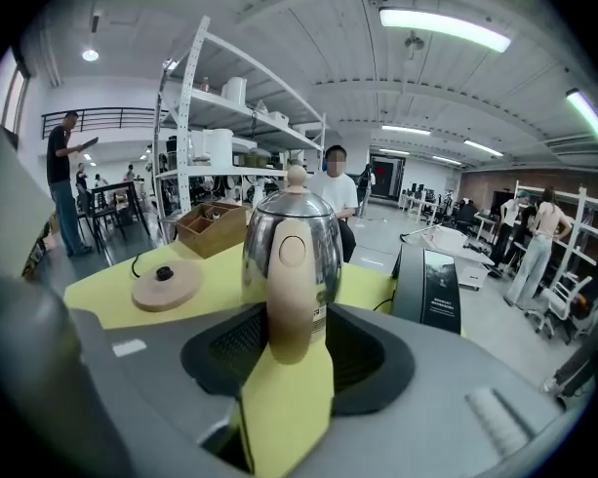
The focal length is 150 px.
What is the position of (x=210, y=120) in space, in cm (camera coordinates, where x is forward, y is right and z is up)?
(87.4, -71.2, 93.9)

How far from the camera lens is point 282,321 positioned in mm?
97

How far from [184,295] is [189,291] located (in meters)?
0.013

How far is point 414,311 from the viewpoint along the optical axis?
0.574 feet

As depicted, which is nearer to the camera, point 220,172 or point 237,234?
point 237,234

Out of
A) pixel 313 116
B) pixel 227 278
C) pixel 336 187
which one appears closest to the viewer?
pixel 227 278

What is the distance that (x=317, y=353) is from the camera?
0.172 meters

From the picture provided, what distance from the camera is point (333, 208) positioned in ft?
4.821

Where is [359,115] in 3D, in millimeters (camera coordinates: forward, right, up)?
(3110, 1647, 3327)

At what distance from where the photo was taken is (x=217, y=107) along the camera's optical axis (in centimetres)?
66.1

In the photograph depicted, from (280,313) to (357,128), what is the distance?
16.863 ft

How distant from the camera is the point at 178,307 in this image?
210 mm

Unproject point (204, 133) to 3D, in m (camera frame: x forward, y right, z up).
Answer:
(0.701, -0.590, 0.652)

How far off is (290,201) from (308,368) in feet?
0.674

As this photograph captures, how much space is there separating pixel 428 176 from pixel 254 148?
590.0cm

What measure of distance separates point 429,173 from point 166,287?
662.4 centimetres

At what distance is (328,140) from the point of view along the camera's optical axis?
4695 millimetres

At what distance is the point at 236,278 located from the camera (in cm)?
30.9

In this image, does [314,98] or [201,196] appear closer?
[314,98]

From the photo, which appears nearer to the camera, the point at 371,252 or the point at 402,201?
the point at 371,252

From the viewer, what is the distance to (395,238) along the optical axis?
267.2cm

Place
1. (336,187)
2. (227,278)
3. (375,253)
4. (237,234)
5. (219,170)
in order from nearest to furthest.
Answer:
(227,278) → (237,234) → (219,170) → (336,187) → (375,253)

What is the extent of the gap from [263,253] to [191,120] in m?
1.394
